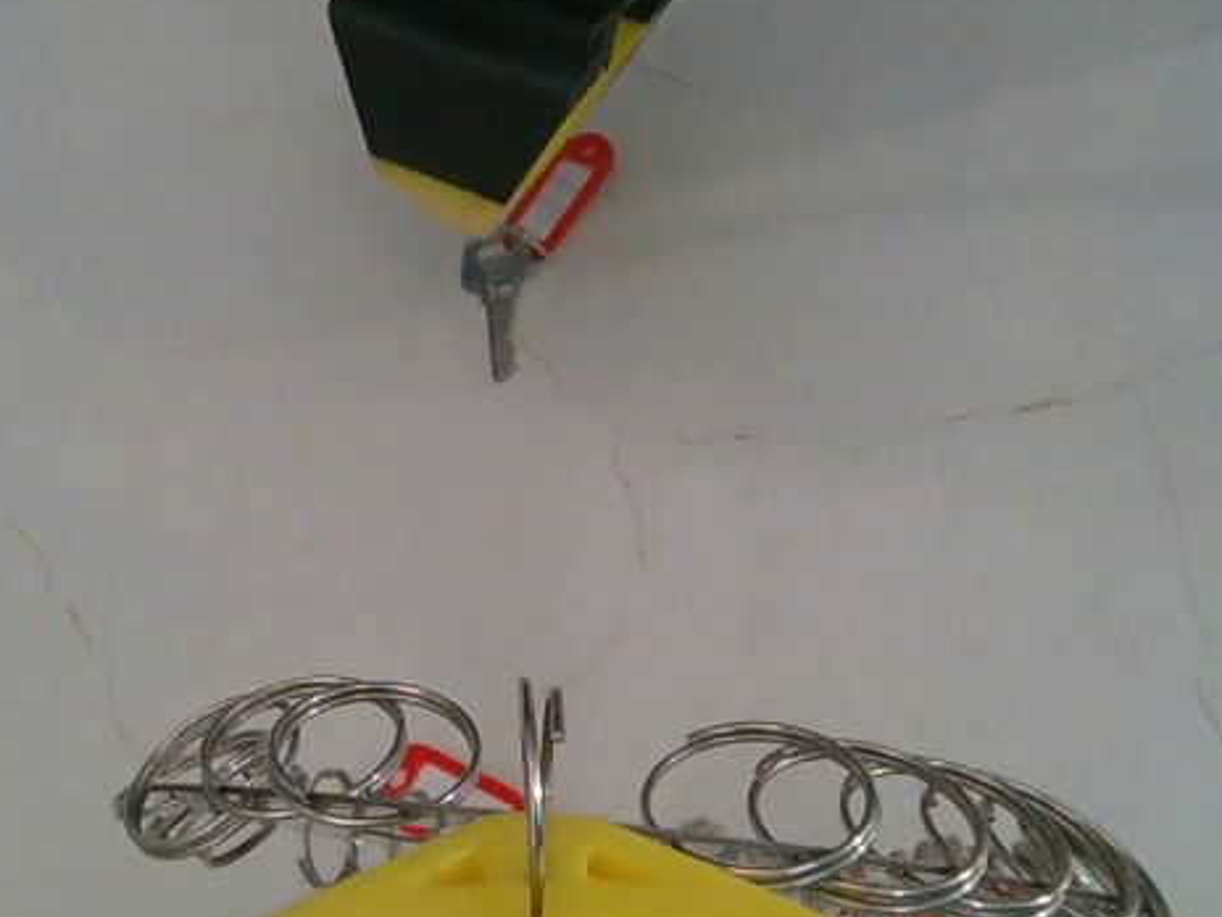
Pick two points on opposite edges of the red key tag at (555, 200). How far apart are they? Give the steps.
True size ≈ 4.3 cm
Endpoints: (527, 239), (603, 137)
Size in the image = √((603 - 527)² + (239 - 137)²) = 127 px
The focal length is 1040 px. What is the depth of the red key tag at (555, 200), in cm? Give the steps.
Depth = focal length · true size / size in the image = 1040 · 4.3 / 127 = 35.2 cm
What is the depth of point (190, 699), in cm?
30.4
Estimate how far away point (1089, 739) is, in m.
0.23
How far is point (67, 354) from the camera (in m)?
0.37
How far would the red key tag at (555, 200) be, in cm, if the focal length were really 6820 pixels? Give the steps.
Depth = focal length · true size / size in the image = 6820 · 4.3 / 127 = 230.9 cm
